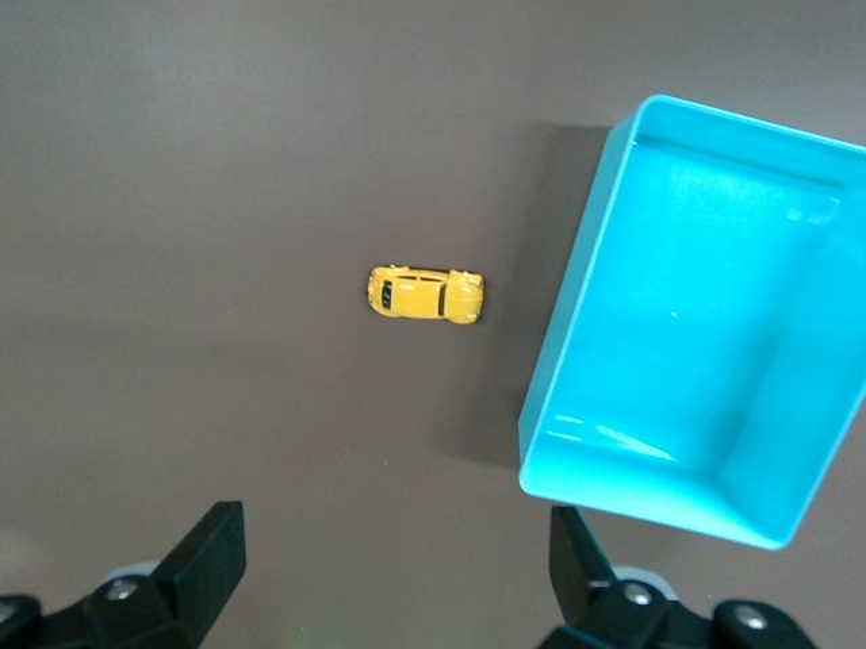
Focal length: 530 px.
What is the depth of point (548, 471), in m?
0.469
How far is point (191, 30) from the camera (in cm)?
44.0
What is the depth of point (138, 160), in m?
0.470
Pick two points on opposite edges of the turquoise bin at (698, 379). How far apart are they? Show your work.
Physical span ~ 32.1 cm
Edges: (660, 523), (766, 123)
Apparent span = sqrt((766 - 660)**2 + (523 - 123)**2) = 414 px
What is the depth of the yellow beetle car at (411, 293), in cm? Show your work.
Physical span ~ 10.4 cm
Edges: (369, 290), (482, 299)
Apparent span = sqrt((482 - 369)**2 + (299 - 290)**2) = 113 px
Depth = focal length * physical span / apparent span = 530 * 10.4 / 113 = 48.8 cm
